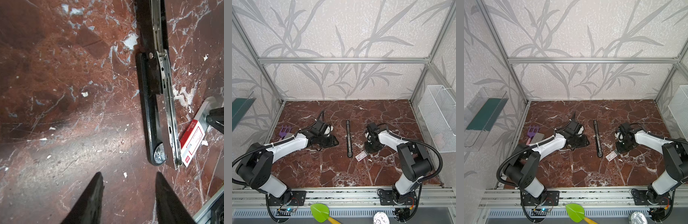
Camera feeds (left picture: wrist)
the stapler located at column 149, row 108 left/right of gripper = right
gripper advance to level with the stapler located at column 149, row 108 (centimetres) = 9
